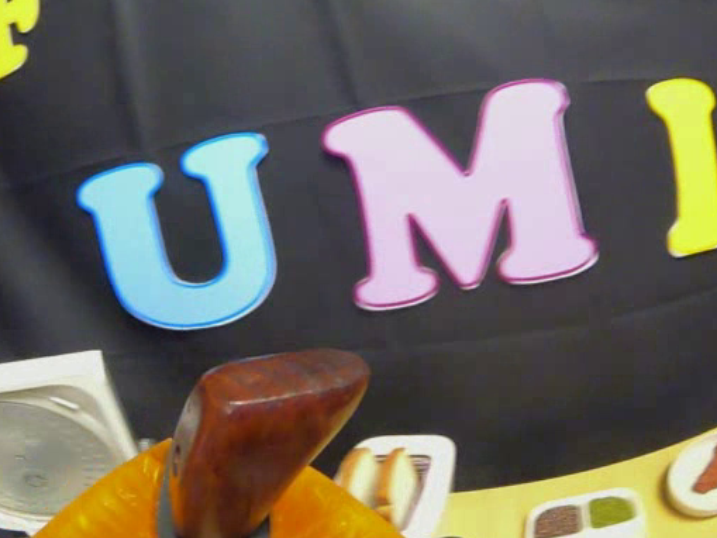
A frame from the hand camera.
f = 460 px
(1) Please tell me the depth of the spot at pixel column 166, row 314 as seen from the camera. Measure in cm. A rough figure will do. Digits only.
Solution: 65
(2) I'm checking: the spot at pixel column 48, row 133 further than 100cm from the camera? Answer yes or no.
Solution: No.
(3) What's the camera depth reading for the spot at pixel column 126, row 352, in cm? A rough figure will do. Digits only.
Solution: 67
